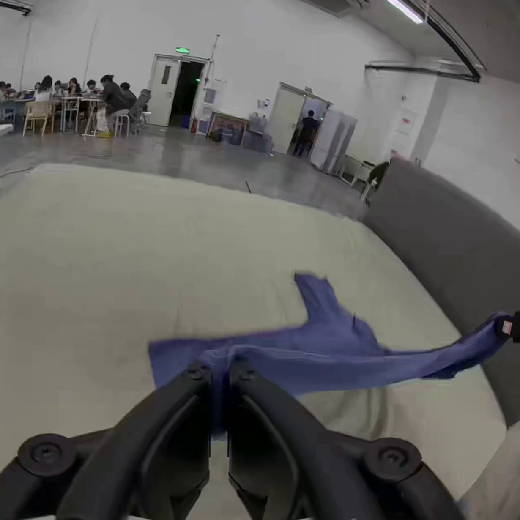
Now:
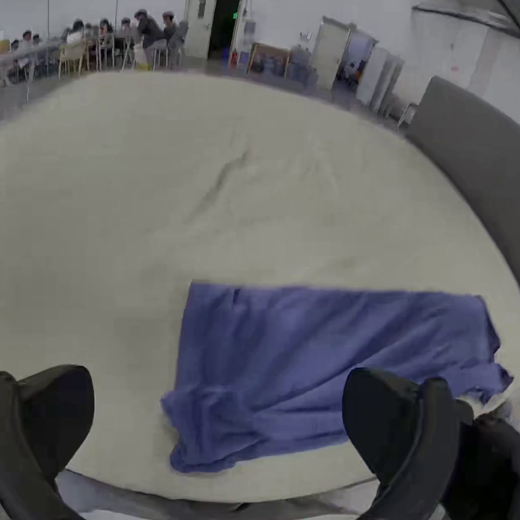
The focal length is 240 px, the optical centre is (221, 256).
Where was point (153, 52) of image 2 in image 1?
[115, 119]
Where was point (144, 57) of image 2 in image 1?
[106, 125]
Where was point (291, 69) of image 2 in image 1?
[247, 137]
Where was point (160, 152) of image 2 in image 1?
[100, 346]
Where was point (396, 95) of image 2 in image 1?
[349, 155]
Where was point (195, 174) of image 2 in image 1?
[139, 385]
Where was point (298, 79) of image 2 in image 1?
[254, 147]
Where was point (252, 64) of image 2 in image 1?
[210, 133]
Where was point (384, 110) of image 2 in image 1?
[337, 170]
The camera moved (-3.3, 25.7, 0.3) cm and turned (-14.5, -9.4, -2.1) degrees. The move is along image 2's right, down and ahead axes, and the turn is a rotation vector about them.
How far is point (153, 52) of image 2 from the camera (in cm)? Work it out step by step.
In image 1: (115, 119)
Lens distortion: too large to triangulate
Estimated depth ≈ 327.6 cm
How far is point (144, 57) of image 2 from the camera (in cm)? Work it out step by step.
In image 1: (106, 125)
Lens distortion: too large to triangulate
Estimated depth ≈ 325.1 cm
